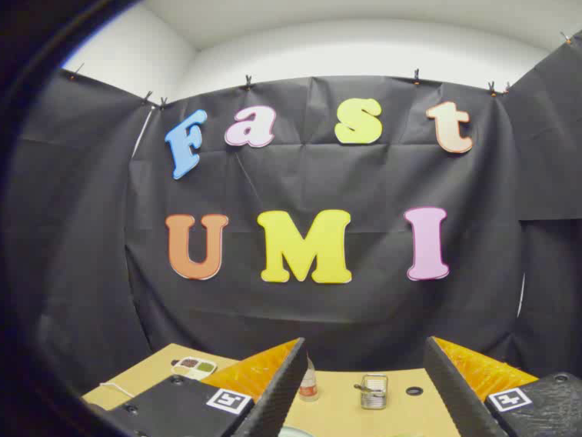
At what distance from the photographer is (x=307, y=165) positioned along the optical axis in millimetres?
960

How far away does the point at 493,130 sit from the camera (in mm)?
739

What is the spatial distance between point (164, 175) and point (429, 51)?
1.56 meters

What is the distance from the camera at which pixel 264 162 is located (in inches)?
39.51

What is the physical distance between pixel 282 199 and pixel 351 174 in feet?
0.94

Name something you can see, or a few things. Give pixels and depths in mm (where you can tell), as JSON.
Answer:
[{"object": "wooden table", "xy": [407, 418]}, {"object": "small metal toaster", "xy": [374, 392], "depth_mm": 480}, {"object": "red band", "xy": [308, 385]}]

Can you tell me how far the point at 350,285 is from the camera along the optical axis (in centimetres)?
87.9

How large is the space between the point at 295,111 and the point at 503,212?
1.00m

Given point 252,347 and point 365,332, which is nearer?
point 365,332

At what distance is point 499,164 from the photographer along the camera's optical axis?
0.72 meters

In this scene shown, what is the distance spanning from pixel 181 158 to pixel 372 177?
36.14 inches

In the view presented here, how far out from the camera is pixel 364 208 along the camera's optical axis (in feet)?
2.93

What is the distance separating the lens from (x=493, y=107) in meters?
0.74

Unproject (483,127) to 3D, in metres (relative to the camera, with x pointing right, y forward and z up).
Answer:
(0.776, 0.755, 0.482)

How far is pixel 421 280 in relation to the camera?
81.2 centimetres

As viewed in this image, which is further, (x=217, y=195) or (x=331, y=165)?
(x=217, y=195)

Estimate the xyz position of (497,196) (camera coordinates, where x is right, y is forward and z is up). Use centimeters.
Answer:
(78.7, 71.8, 11.6)

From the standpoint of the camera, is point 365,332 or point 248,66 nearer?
point 365,332
